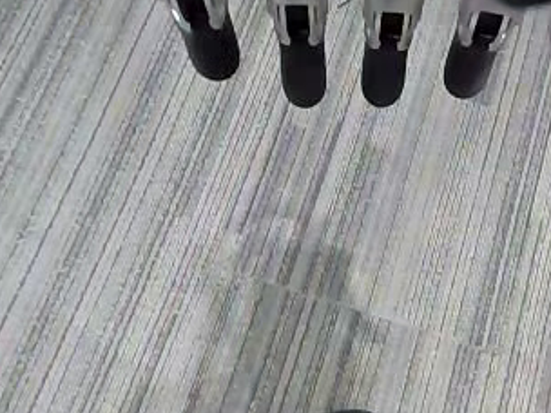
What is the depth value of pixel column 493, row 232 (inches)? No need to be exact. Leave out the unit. 24
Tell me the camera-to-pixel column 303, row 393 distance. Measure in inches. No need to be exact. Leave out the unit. 23
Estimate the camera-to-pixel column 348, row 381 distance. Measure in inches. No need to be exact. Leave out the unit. 23
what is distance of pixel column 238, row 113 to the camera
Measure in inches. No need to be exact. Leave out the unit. 26
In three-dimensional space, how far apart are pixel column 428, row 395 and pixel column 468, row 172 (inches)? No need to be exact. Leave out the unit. 10
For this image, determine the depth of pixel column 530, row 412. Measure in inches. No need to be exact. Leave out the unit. 23
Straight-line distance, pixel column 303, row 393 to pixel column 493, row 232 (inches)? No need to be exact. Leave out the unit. 11
